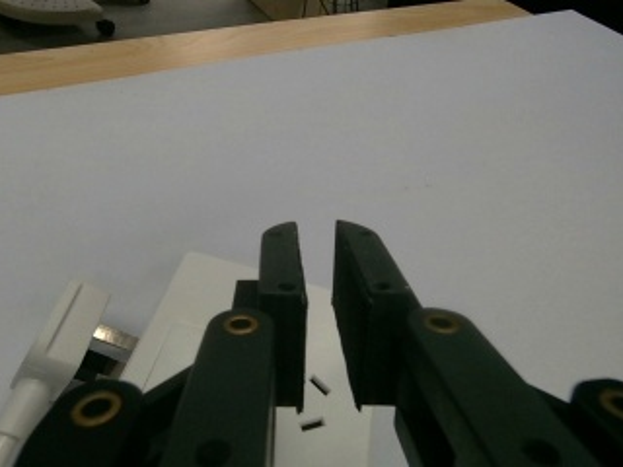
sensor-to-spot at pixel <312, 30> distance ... 17.1 inches
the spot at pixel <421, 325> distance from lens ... 2.7 inches
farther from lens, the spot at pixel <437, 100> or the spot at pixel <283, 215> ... The spot at pixel <437, 100>
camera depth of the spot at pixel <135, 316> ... 6.9 inches
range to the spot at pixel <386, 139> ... 11.7 inches
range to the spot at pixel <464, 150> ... 12.0 inches
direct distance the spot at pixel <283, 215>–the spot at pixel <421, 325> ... 6.6 inches
